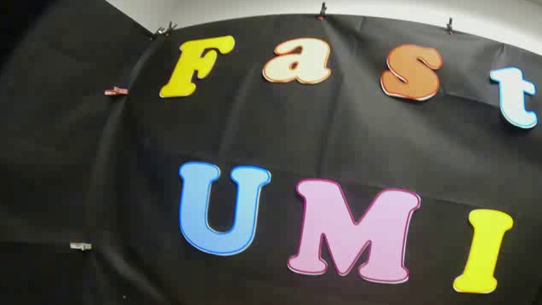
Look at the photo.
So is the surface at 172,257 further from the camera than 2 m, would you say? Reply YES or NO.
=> NO
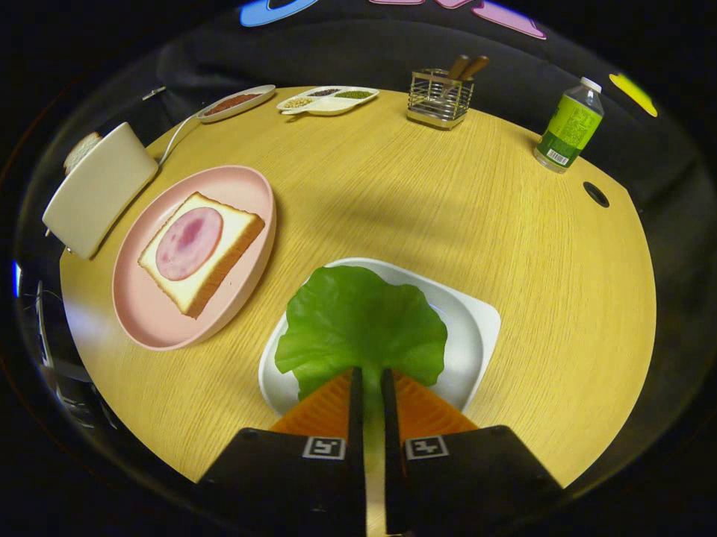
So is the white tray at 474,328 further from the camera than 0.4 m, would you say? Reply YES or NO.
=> NO
